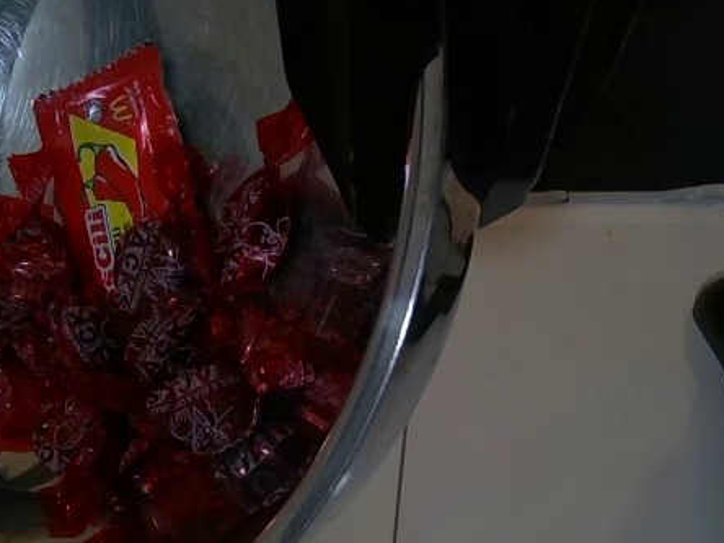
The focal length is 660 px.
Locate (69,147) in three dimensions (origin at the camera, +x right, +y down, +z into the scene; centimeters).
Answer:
(-6.6, -2.8, 15.1)

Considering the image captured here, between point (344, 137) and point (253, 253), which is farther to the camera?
point (253, 253)

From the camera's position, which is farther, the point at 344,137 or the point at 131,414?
the point at 131,414

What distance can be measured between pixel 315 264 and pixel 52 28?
0.10 m

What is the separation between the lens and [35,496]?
0.482ft

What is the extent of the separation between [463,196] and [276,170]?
61 mm

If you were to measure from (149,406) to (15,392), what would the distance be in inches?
1.69

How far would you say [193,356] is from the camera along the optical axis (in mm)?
131

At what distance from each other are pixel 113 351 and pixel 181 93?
0.06m

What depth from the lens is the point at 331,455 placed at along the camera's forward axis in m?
0.08

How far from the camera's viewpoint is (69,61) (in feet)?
0.53

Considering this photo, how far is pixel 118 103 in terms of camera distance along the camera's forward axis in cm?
14.5

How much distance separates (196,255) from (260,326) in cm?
2.2

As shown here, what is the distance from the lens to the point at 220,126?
14.3 centimetres

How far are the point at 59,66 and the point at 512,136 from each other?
13.3 centimetres

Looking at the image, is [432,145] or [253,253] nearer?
[432,145]

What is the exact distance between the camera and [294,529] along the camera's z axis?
0.266 feet

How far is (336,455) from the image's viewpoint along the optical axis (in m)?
0.08

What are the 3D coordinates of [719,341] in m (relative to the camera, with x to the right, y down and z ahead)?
(0.294, 0.058, 0.536)

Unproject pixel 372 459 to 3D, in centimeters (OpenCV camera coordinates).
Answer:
(0.1, 2.4, 8.4)

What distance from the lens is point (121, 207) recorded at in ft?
0.48
